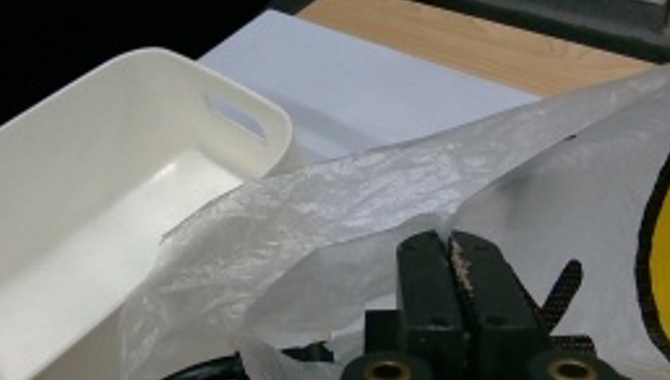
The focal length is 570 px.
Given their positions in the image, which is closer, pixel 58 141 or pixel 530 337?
pixel 530 337

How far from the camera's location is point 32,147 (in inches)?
15.88

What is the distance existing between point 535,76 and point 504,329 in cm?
42.2

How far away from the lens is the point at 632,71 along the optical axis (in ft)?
1.399

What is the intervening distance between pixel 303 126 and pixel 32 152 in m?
0.190

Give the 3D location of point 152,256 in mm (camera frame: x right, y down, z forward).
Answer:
(-125, 47, 404)

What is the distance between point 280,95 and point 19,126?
0.197 m

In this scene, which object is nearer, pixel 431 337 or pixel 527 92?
pixel 431 337

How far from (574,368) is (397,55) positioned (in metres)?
0.450

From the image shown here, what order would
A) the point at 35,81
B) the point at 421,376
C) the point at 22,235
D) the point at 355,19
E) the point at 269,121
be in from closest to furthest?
the point at 421,376 < the point at 269,121 < the point at 22,235 < the point at 355,19 < the point at 35,81

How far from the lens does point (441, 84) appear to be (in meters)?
0.450

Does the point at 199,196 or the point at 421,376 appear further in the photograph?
the point at 199,196

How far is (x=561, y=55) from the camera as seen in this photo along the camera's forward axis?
1.523 ft

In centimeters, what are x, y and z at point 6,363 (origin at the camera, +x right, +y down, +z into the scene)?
(-20.9, 11.2, 37.5)

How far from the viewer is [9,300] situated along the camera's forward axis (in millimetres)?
414

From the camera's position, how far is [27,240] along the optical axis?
42.2 centimetres

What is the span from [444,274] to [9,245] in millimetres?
407

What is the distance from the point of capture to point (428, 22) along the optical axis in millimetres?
555

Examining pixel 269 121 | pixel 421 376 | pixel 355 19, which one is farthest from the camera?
pixel 355 19

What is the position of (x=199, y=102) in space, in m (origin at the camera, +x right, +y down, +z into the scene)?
(-0.093, -0.060, 0.411)

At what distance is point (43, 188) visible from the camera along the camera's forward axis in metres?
0.417

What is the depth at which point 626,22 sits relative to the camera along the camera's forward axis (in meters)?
1.405
